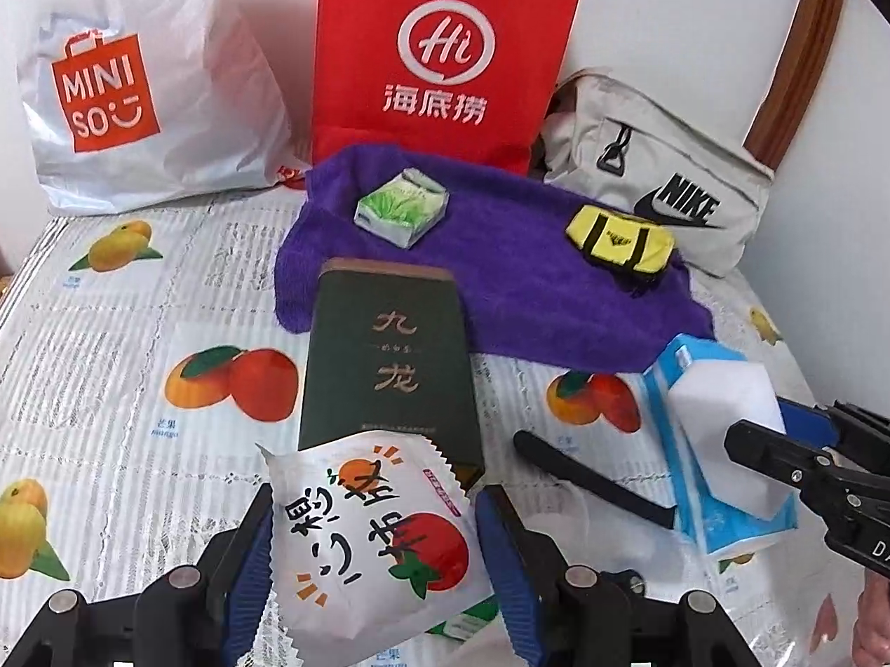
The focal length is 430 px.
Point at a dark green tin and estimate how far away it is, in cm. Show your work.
Pixel: (392, 367)
Edges: (307, 360), (473, 380)
Apparent size = √((473 − 307)² + (380 − 360)²) = 167 px
True size ≈ 7.7 cm
Distance from the camera = focal length × true size / apparent size = 430 × 7.7 / 167 = 19.8 cm
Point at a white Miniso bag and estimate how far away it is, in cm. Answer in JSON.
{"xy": [135, 72], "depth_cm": 20.6}
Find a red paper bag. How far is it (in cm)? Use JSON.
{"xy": [437, 43], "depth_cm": 28.6}
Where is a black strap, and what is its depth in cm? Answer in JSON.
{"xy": [591, 479], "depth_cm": 24.4}
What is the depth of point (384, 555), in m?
0.103
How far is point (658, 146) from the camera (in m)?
0.350
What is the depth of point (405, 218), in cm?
31.7
